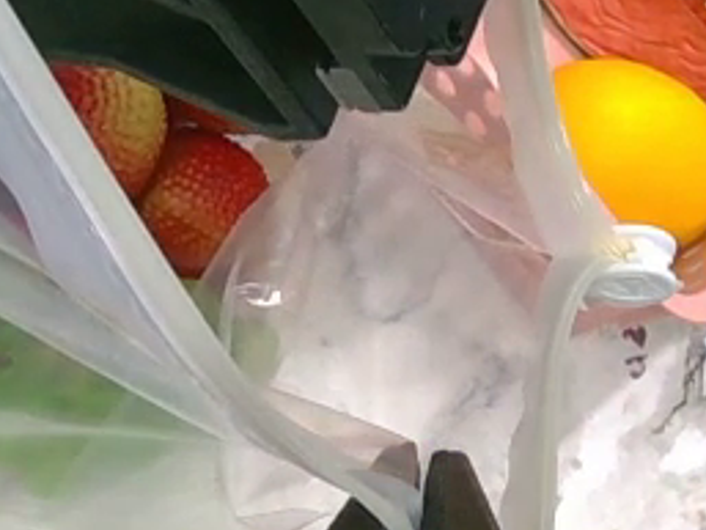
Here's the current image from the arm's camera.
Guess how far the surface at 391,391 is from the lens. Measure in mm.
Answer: 352mm
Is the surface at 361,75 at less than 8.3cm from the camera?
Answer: no
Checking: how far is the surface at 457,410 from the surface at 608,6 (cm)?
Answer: 15.4cm
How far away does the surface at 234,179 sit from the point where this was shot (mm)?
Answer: 324mm
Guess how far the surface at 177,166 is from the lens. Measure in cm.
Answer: 32.0cm
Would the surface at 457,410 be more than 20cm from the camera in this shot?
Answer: yes
